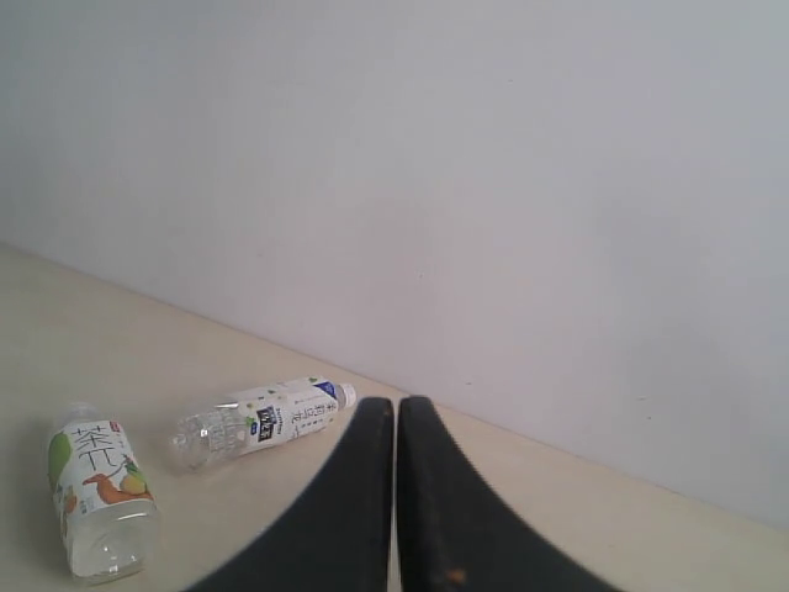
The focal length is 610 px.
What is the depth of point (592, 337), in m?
0.709
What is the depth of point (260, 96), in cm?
78.5
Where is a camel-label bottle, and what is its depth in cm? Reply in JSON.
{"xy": [107, 517], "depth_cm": 44.9}
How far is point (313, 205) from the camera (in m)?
0.800
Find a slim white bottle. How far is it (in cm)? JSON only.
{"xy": [259, 418], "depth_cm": 61.0}
